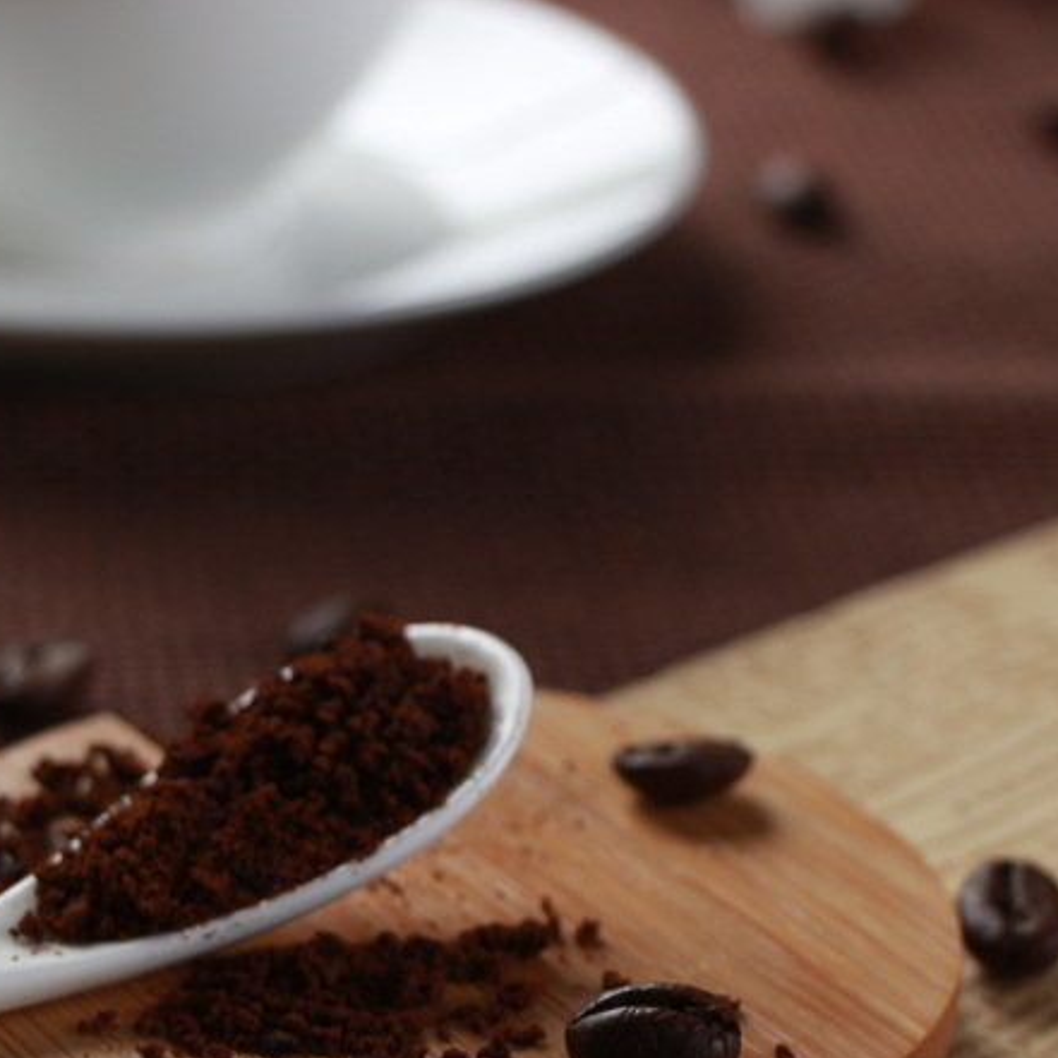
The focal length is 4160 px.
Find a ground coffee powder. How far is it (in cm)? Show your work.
Location: (272, 788)
Edges: (17, 932), (473, 672)
Apparent size = √((473 − 17)² + (932 − 672)²) = 525 px
Real size ≈ 4.3 cm
Distance = focal length × real size / apparent size = 4160 × 4.3 / 525 = 34.1 cm
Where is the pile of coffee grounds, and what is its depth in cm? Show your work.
Location: (356, 1006)
Edges: (89, 1030), (596, 944)
Apparent size = √((596 − 89)² + (1030 − 944)²) = 514 px
Real size ≈ 4.1 cm
Distance = focal length × real size / apparent size = 4160 × 4.1 / 514 = 33.2 cm
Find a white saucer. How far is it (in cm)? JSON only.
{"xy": [356, 241], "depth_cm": 47.5}
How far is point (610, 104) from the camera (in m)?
0.50
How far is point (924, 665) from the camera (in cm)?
40.9
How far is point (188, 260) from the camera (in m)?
0.47
